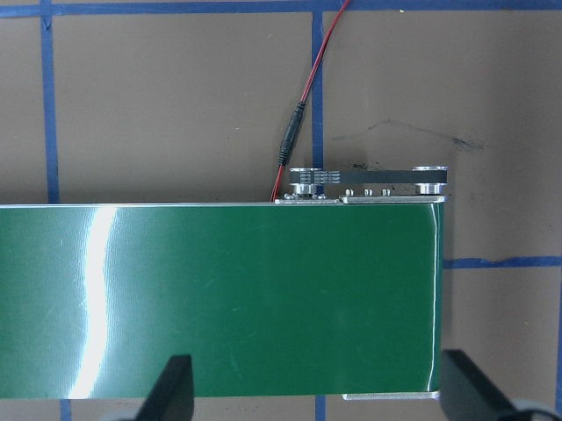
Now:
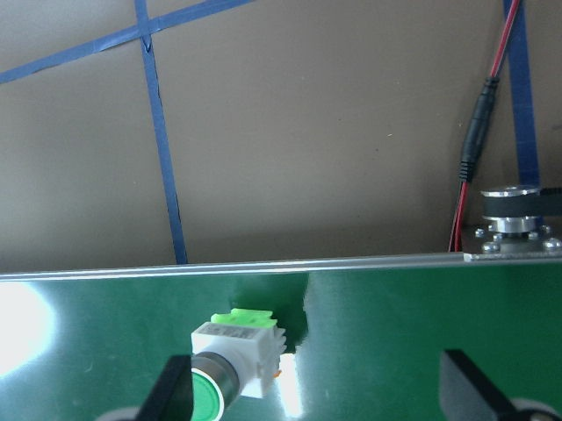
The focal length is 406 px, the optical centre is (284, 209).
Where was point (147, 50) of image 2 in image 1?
[47, 28]
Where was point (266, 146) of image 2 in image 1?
[145, 123]
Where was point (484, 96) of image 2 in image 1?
[296, 112]
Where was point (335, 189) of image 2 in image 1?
[195, 162]
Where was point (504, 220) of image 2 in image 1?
[300, 185]
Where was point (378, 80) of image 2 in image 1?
[233, 90]
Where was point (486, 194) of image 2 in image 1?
[292, 169]
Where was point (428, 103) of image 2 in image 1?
[264, 112]
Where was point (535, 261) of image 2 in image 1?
[311, 204]
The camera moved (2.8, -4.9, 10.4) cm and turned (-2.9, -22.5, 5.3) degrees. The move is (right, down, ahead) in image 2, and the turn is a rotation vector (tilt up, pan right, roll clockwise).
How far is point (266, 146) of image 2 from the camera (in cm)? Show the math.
Match in image 1: (145, 123)
Lens distortion: small
Corrected for the turn = (145, 123) rotated by (2.9, 22.5, -5.3) degrees = (301, 112)
Disparity in x = 301 − 266 = 35 px
Pixels from centre = 301 − 284 = 17 px
Depth = (focal length × move right − pixels from centre × move ahead) / disparity = (406 × 2.8 − 17 × 10.4) / 35 = (1136.8 − 176.8) / 35 = 960 / 35 = 27.4 cm
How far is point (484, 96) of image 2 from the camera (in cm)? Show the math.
Match in image 1: (296, 112)
Lens distortion: small
Corrected for the turn = (296, 112) rotated by (2.9, 22.5, -5.3) degrees = (456, 71)
Disparity in x = 456 − 484 = -28 px
Pixels from centre = 456 − 284 = 172 px
Depth = (focal length × move right − pixels from centre × move ahead) / disparity = (406 × 2.8 − 172 × 10.4) / (-28) = (1136.8 − 1788.8) / (-28) = -652 / (-28) = 23.3 cm
